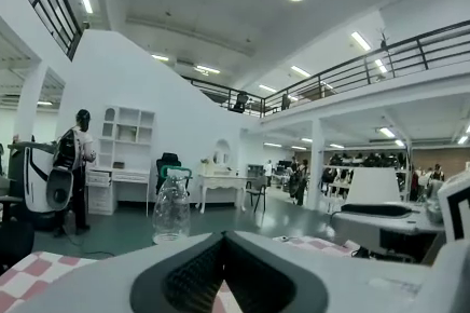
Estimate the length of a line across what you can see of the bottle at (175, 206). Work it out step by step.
Real size: about 7.3 cm
Edges: (155, 206), (189, 206)
Size in pixels = 189 - 155 = 34 px
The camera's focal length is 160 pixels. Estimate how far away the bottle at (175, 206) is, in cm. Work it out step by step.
Depth = focal length * real size / size in pixels = 160 * 7.3 / 34 = 34.4 cm
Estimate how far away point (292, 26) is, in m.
4.268
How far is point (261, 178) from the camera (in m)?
3.782
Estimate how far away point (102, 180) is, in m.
2.109
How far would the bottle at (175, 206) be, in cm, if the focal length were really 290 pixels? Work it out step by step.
Depth = focal length * real size / size in pixels = 290 * 7.3 / 34 = 62.3 cm
